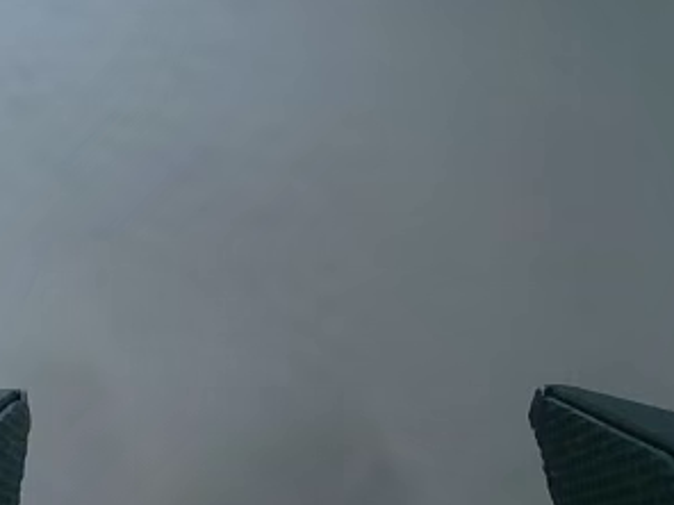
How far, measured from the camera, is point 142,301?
0.12 metres

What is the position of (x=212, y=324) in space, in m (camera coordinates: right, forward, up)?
(-0.017, 0.123, -0.010)

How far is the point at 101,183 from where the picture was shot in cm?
13.2

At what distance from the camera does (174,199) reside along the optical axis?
0.442 feet

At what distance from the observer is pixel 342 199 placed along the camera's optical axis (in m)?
0.14

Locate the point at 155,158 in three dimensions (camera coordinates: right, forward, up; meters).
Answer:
(-0.028, 0.138, 0.014)

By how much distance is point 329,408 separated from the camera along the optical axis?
0.395ft

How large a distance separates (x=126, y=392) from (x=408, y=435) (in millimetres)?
38

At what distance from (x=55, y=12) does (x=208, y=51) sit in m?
0.03

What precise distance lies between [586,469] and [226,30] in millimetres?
100

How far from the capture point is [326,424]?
0.12 meters

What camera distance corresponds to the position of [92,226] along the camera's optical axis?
12.7cm

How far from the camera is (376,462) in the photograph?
0.12m

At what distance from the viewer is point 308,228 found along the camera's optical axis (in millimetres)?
139

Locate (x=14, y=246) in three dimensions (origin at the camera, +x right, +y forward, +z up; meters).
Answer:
(-0.045, 0.121, 0.001)

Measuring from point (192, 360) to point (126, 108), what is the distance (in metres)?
0.05
